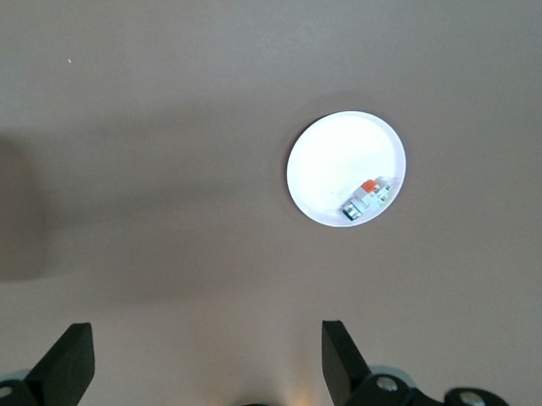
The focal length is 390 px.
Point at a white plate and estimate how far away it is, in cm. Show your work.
Location: (347, 148)
Endpoints: (287, 168), (404, 168)
Apparent size = 404 - 287 = 117 px
True size ≈ 18.4 cm
Depth = focal length * true size / apparent size = 390 * 18.4 / 117 = 61.3 cm
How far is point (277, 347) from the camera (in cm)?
70.8
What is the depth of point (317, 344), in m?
0.708
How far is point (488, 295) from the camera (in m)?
0.690
